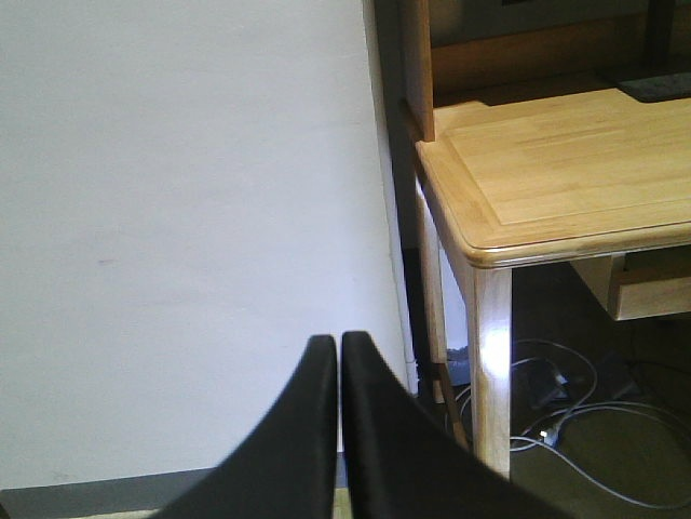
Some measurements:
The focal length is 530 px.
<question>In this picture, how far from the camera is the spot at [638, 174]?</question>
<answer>22.7 inches</answer>
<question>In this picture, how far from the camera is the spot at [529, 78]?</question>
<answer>36.5 inches</answer>
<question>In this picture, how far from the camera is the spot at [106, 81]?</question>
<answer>27.9 inches</answer>
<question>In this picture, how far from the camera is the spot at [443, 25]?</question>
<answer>36.1 inches</answer>
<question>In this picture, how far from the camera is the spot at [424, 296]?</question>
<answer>45.8 inches</answer>
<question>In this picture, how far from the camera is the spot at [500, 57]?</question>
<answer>35.9 inches</answer>
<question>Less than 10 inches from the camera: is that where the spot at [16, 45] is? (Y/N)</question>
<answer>N</answer>
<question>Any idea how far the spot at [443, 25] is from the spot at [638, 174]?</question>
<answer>18.5 inches</answer>
